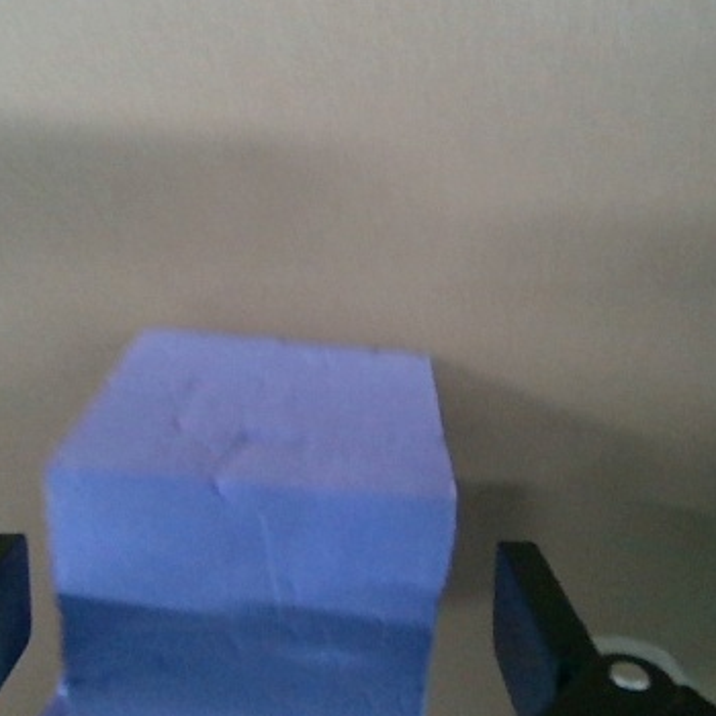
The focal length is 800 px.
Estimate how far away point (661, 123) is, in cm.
15.2
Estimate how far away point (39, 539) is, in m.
0.191
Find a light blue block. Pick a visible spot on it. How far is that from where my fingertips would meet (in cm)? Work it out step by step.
Where the fingertips would meet: at (263, 580), depth: about 16.4 cm
Light blue block: at (254, 498), depth: about 12.0 cm
Ahead = object depth - fingertip depth = 12.0 - 16.4 = -4.4 cm
Right of the fingertips: about 0.1 cm
Down from the fingertips: about -2.9 cm
Distance = sqrt(ahead^2 + right^2 + down^2) = sqrt((-4.4)^2 + 0.1^2 + (-2.9)^2) = 5.3 cm
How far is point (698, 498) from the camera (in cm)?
17.4
